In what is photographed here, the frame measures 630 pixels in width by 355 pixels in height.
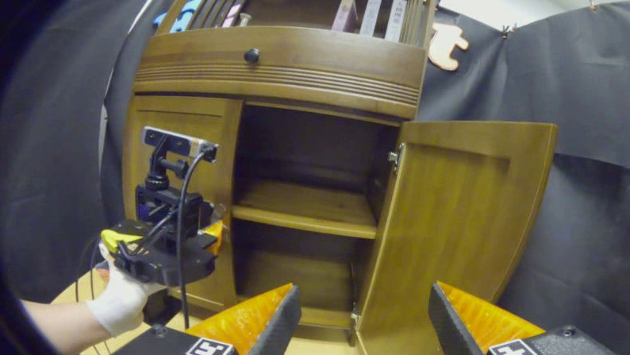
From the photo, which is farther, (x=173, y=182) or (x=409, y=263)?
(x=173, y=182)

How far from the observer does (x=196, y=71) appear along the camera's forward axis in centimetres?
39.9

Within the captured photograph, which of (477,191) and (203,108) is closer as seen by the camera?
(477,191)

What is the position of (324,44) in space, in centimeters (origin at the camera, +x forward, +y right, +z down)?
(37.6, 0.5, -25.6)

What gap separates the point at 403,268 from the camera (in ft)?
1.078

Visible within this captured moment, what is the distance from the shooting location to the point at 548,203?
533 mm

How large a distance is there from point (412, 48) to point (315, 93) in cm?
19.1

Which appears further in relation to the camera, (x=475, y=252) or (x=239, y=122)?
(x=239, y=122)

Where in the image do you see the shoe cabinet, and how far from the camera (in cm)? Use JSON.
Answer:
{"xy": [284, 69], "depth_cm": 38.9}

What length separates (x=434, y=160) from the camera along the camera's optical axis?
0.282 metres

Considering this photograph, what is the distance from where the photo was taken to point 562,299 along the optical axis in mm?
371

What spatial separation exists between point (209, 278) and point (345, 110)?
468 mm

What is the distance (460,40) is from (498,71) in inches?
10.07

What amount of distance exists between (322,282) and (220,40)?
731 mm

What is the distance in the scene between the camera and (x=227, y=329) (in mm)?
92

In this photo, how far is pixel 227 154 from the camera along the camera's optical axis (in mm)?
422

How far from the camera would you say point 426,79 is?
34.43 inches

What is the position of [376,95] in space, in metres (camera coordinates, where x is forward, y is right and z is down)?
(0.380, 0.094, -0.151)
